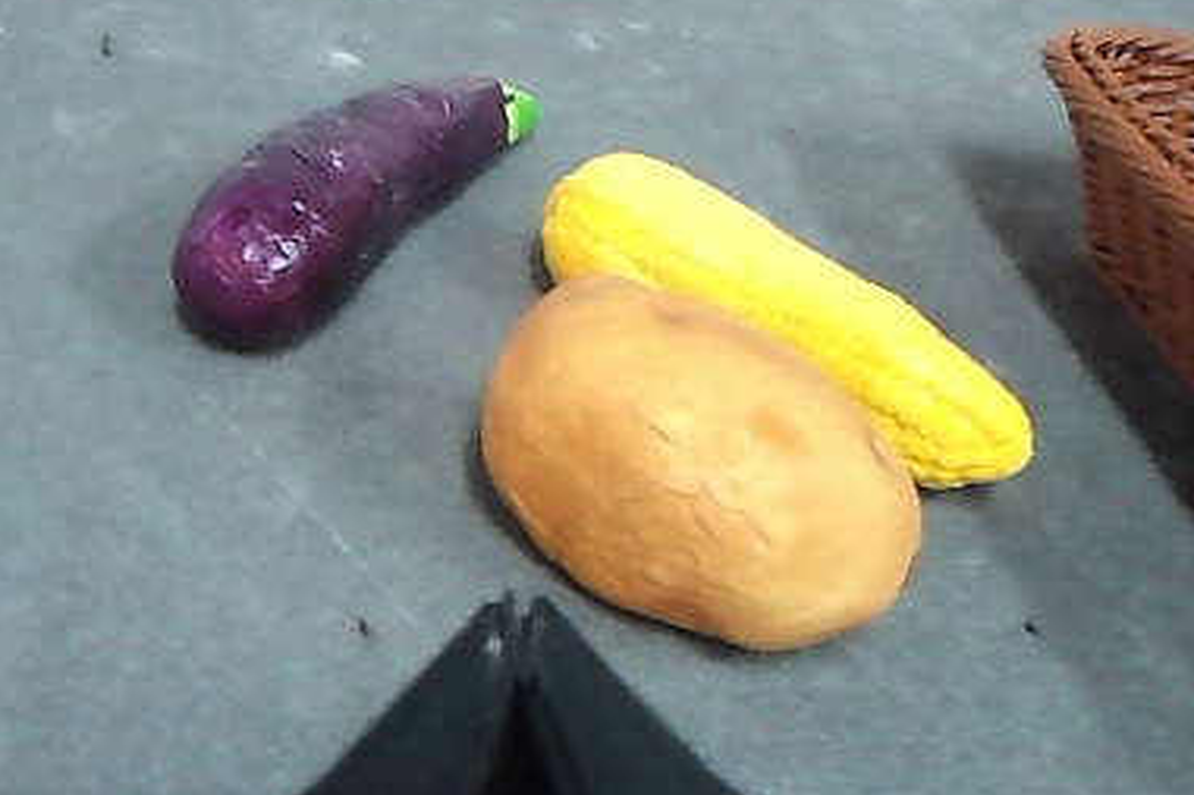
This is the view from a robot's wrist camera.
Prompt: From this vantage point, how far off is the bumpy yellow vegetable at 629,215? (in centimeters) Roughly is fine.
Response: 36 cm

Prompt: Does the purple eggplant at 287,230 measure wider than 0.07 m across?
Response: no

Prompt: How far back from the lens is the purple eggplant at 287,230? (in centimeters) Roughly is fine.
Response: 33 cm

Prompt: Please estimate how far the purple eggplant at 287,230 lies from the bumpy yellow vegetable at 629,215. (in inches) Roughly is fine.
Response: 3 in

